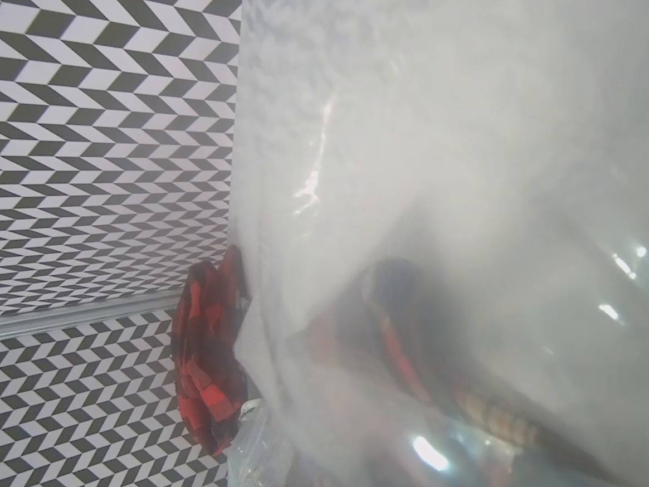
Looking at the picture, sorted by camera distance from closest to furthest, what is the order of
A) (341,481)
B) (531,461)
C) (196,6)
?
(531,461) → (341,481) → (196,6)

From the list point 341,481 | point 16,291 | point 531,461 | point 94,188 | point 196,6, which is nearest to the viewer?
point 531,461

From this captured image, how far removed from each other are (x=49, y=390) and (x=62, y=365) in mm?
42

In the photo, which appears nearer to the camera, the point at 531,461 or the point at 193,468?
the point at 531,461

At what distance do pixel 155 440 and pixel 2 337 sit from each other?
1.001ft

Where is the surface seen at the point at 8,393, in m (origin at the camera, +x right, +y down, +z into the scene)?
(-0.513, 0.235, 0.750)

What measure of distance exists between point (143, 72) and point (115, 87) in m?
0.030

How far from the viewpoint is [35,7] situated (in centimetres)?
30.8

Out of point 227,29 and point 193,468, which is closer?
point 227,29

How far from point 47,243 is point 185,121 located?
29.5 centimetres

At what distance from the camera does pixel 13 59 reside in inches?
13.40

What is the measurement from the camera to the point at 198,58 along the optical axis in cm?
36.4

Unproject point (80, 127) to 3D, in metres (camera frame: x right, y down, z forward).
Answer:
(-0.221, -0.101, 0.410)

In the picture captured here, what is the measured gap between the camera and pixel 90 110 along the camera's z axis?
1.294 ft

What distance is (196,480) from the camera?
83.5 centimetres

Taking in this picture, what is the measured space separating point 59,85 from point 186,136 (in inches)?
4.36

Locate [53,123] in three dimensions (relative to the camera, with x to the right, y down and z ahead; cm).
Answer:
(-23.7, -10.1, 40.0)

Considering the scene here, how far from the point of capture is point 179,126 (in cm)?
43.5

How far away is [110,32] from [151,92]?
0.062 meters

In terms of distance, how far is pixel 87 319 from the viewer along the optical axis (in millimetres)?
819

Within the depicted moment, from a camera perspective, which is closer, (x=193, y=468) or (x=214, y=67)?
(x=214, y=67)

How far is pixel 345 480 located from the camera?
14.6 centimetres

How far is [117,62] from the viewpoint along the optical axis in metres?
0.355
